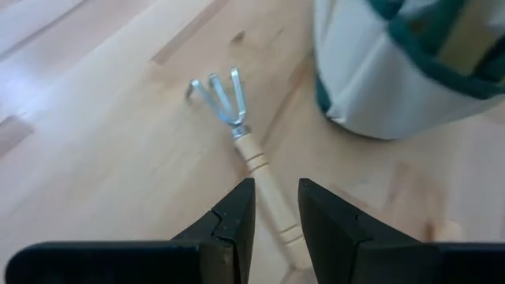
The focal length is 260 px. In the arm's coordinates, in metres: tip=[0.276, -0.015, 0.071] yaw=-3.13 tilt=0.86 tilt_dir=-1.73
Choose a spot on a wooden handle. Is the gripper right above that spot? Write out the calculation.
Wooden handle: at (288, 229)
Where the gripper would land: (250, 222)
Gap right in the image ≈ 0.021 m
Gap up in the image ≈ -0.007 m
Image right, in the arm's axes = (cos(yaw), sin(yaw)) = (cos(-3.13), sin(-3.13)) = (-1.000, -0.012)
Image up, in the arm's axes = (-sin(yaw), cos(yaw)) = (0.012, -1.000)
Move = gap right * image right + gap up * image up = 0.021 * (-1.000, -0.012) + (-0.007) * (0.012, -1.000) = (-0.021, 0.007) m
New position = tip + move = (0.276, -0.015) + (-0.021, 0.007) = (0.255, -0.008) m
Distance to move = sqrt((-0.021)^2 + 0.007^2) = 0.022 m
Lined up (within 0.02 m)? 0.022 >= 0.02, so no
